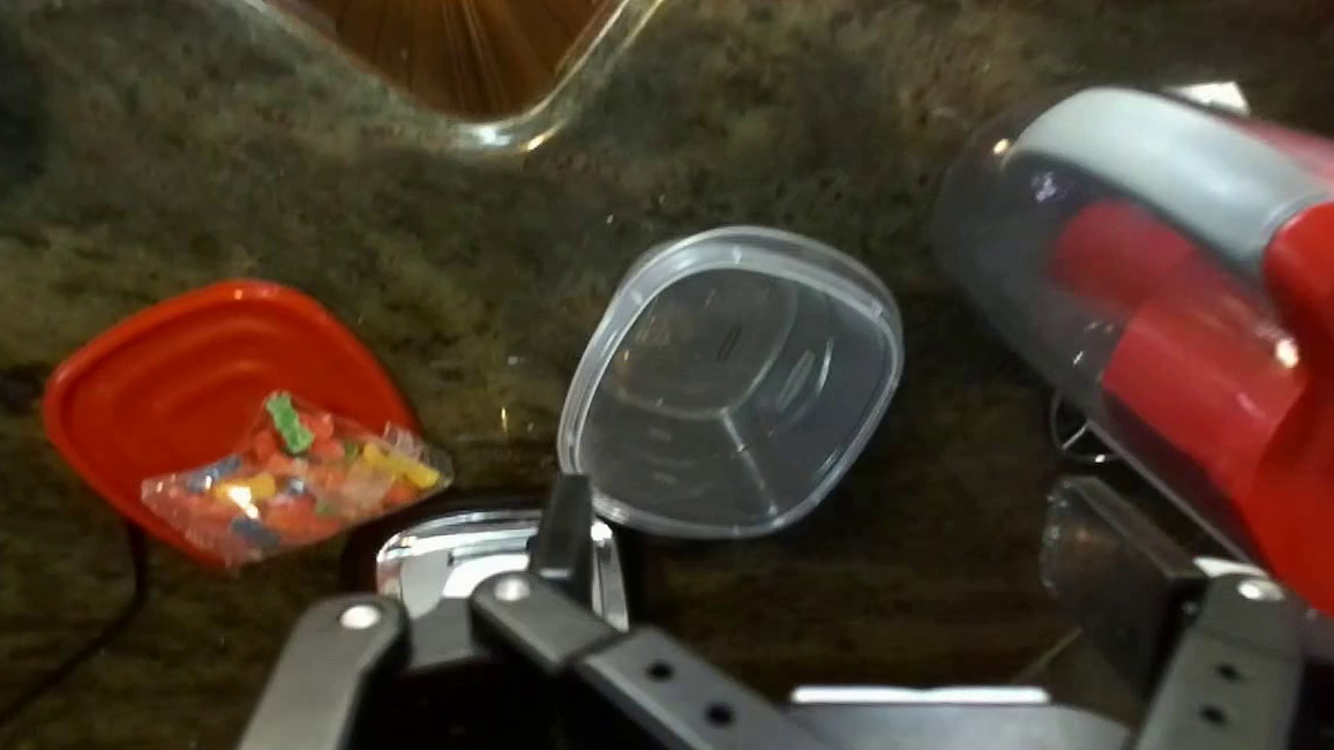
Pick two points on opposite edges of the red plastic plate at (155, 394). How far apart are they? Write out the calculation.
Physical span: about 15.4 cm
Edges: (98, 491), (341, 325)
Span in the image = sqrt((341 - 98)^2 + (491 - 325)^2) = 294 px
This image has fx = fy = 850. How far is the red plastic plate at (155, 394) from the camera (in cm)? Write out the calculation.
Depth = focal length * physical span / span in the image = 850 * 15.4 / 294 = 44.5 cm
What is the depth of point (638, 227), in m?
0.439
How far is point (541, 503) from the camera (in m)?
0.486
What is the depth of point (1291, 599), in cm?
11.3
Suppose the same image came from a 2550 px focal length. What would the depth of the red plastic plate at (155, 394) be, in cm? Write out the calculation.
Depth = focal length * physical span / span in the image = 2550 * 15.4 / 294 = 133.6 cm
